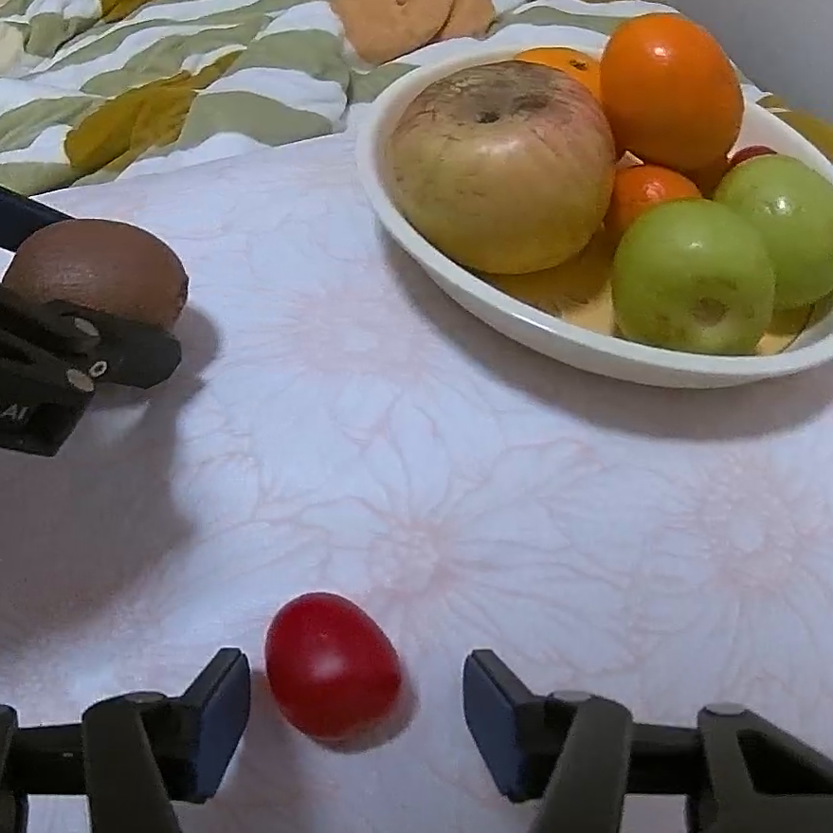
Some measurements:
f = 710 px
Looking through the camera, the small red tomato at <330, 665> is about fifteen centimetres away.
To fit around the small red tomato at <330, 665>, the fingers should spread three centimetres.
